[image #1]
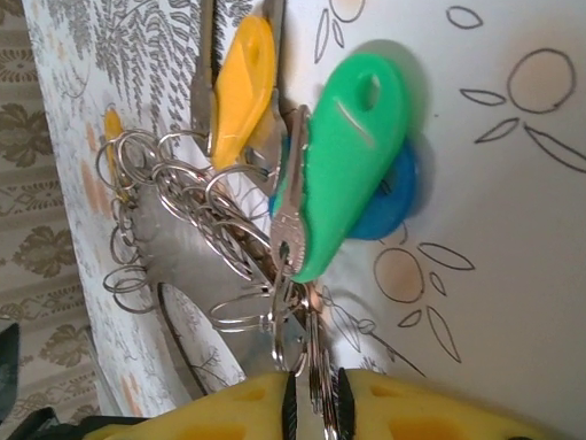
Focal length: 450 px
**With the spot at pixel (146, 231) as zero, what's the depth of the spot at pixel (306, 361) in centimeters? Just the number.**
-10.1

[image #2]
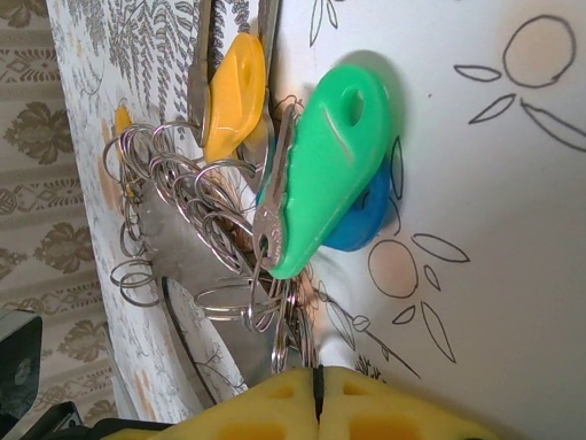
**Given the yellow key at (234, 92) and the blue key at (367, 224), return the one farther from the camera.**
yellow key

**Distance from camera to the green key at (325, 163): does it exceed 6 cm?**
yep

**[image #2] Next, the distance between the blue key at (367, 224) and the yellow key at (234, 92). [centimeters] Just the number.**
4.9

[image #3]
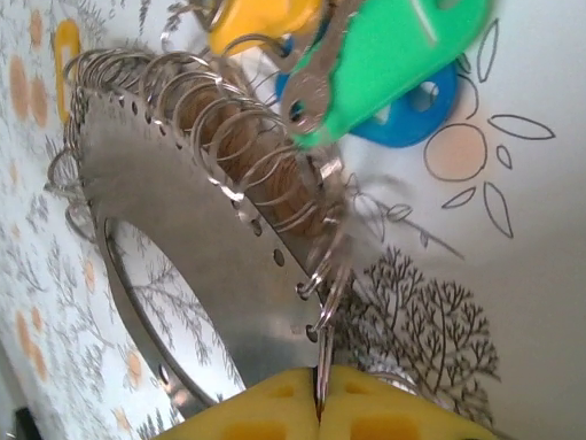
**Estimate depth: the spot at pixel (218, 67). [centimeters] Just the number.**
13.2

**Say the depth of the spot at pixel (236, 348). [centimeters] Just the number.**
14.1

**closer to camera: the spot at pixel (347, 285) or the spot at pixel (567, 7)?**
spot at pixel (567, 7)

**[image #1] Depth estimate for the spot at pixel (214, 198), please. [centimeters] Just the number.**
14.2

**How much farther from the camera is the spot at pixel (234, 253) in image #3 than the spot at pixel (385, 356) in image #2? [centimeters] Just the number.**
4.4

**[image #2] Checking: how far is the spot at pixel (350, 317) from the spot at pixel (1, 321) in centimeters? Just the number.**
14.7

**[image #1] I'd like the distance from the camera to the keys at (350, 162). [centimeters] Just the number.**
8.0

